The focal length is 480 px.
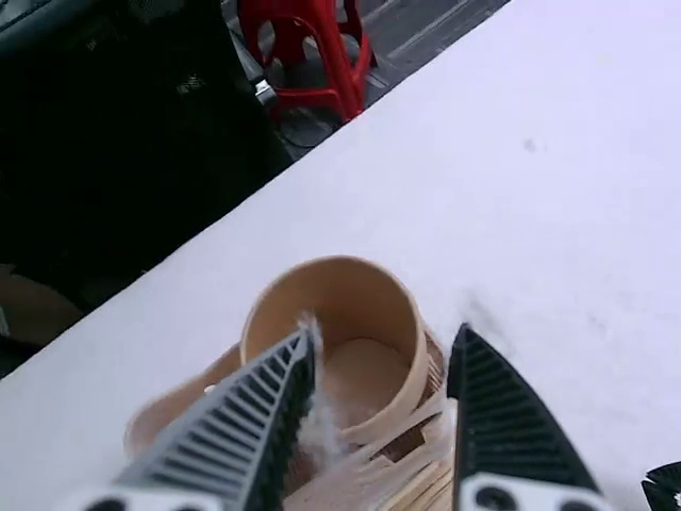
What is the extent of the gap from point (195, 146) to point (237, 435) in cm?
68.4

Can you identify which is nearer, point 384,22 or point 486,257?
point 486,257

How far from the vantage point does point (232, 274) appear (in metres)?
0.46

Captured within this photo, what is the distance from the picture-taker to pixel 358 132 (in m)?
0.49

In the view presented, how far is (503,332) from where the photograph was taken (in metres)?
0.36

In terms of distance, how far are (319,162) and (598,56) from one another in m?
0.28

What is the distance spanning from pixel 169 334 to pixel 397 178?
0.840 feet

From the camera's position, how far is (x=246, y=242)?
0.47 meters

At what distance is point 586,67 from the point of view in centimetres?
45.1

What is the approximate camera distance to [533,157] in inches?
16.58

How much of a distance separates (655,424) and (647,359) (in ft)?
0.14

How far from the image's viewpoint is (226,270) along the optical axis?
459mm

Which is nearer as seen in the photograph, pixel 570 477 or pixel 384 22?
pixel 570 477

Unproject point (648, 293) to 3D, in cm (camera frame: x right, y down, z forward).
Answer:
(22.0, 2.5, 34.5)

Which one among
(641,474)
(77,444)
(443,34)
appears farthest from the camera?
(443,34)

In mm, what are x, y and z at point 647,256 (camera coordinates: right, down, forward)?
(226, -2, 357)

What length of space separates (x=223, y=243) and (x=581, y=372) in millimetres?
329

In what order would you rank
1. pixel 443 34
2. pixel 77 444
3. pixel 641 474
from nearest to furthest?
1. pixel 641 474
2. pixel 77 444
3. pixel 443 34

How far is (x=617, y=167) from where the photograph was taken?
1.299ft

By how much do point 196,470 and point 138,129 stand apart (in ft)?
2.10

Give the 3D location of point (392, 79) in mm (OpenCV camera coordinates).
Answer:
(174, -611, 1649)

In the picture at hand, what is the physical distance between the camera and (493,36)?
1.646 feet

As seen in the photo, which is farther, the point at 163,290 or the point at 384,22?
the point at 384,22
